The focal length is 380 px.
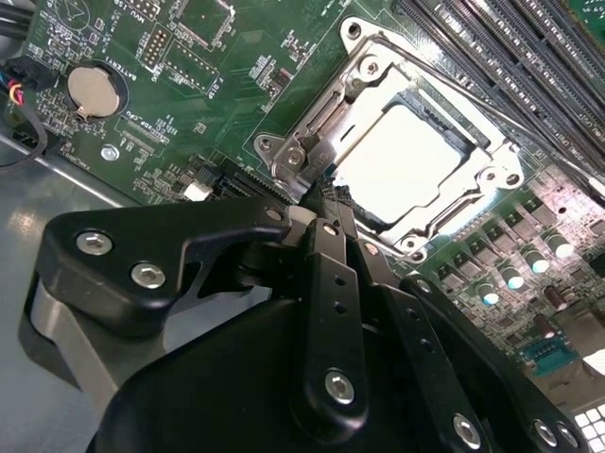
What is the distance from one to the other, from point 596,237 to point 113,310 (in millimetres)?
208

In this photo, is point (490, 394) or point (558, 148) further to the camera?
point (558, 148)

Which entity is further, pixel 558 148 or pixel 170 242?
pixel 558 148

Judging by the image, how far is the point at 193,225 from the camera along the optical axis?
0.295 feet

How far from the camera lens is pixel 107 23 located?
0.450 ft

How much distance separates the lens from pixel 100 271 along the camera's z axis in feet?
0.219

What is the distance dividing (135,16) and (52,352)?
11.9cm

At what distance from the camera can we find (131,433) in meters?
0.049

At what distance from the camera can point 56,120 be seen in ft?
0.521

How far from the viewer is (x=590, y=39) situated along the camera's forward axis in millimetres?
130

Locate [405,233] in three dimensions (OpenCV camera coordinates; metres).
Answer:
(0.049, 0.004, 0.175)

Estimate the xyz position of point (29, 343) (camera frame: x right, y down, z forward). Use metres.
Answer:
(-0.057, 0.025, 0.078)

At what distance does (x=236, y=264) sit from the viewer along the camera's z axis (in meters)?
0.107

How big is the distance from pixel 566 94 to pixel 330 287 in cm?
12.7

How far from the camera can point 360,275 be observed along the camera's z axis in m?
0.112

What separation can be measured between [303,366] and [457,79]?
0.125 m

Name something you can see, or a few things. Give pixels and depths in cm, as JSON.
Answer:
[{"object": "coin battery", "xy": [95, 90], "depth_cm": 14.5}, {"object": "cpu cover", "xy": [473, 184], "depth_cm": 16.5}, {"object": "lever", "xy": [457, 87], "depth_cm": 14.2}]
